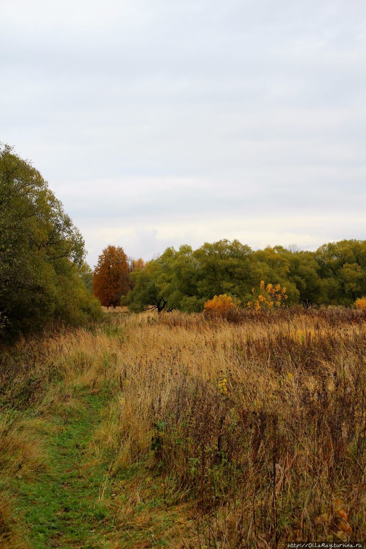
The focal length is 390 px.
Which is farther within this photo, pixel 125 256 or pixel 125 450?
pixel 125 256

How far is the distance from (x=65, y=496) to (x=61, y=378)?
5.39 m

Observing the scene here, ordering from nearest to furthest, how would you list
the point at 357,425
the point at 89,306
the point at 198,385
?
1. the point at 357,425
2. the point at 198,385
3. the point at 89,306

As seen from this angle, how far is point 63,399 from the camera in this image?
24.5ft

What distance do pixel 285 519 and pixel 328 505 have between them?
402 millimetres

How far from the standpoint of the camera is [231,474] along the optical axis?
3906 millimetres

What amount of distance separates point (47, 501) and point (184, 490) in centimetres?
141

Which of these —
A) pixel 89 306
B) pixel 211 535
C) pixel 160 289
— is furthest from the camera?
pixel 160 289

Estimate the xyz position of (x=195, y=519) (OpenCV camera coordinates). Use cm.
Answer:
(12, 222, 349)

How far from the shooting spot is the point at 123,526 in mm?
3527

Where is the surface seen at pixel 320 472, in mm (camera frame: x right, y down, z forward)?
(1248, 1804, 3506)

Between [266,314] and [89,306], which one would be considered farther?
[89,306]

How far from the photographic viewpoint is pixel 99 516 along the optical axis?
147 inches

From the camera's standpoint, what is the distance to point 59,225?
19234 mm

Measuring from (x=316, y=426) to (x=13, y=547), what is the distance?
117 inches

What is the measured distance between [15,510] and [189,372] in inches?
161

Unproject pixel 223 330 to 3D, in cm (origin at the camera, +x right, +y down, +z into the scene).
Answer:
(119, 165, 1129)

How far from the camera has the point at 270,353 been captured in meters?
7.70

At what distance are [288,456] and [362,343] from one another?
515cm

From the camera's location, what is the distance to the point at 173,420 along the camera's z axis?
16.6 feet

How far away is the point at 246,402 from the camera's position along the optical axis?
5328mm

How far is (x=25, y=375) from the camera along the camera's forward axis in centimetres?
841

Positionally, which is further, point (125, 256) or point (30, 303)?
point (125, 256)
